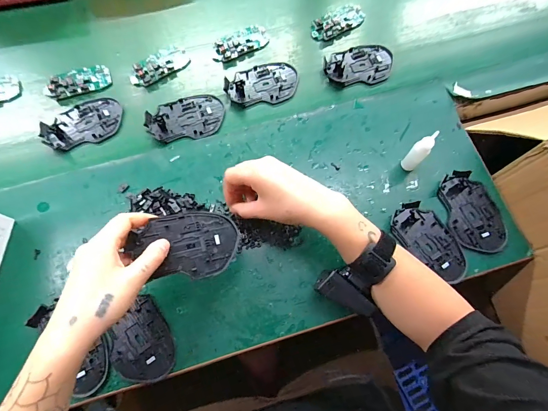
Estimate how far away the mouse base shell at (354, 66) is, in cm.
48.6
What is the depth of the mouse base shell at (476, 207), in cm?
41.4
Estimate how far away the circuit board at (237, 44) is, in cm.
49.3
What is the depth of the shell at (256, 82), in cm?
47.5
